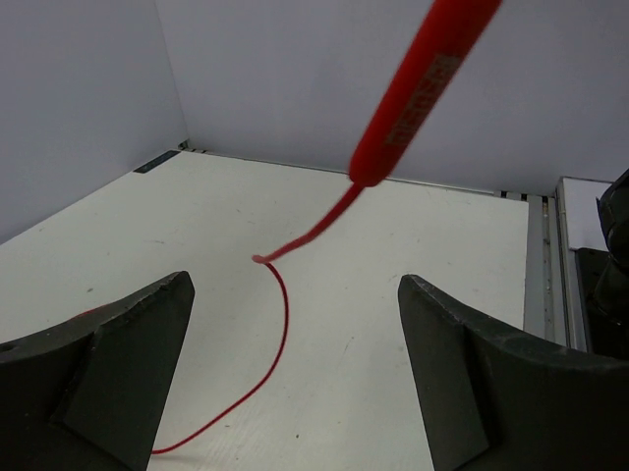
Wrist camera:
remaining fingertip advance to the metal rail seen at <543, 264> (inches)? 7.7 in
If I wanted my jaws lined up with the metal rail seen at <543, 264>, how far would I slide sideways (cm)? 29.7 cm to the right
